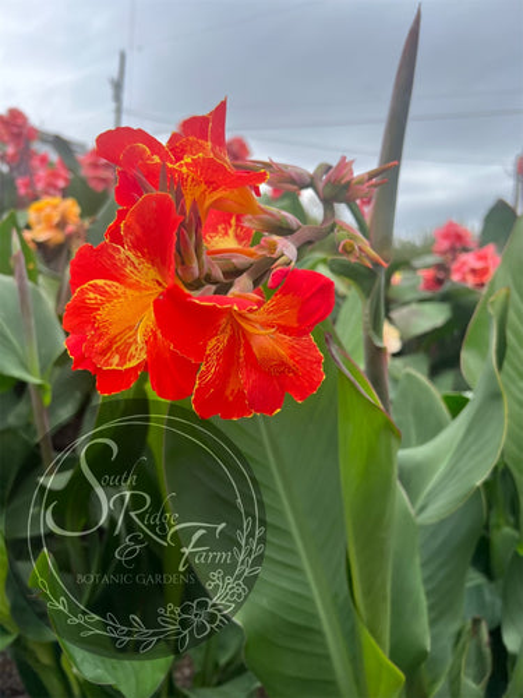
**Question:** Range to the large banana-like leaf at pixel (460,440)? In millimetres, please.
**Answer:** roughly 823 millimetres

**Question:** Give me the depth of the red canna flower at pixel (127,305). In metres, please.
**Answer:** roughly 0.566 metres

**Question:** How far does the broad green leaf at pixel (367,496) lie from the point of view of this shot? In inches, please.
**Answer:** roughly 28.0 inches

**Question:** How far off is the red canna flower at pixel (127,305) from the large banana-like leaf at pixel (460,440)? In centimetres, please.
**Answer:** roughly 36.0 centimetres

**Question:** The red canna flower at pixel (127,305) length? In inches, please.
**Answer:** roughly 4.2 inches

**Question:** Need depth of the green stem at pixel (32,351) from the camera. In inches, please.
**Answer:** roughly 34.8 inches

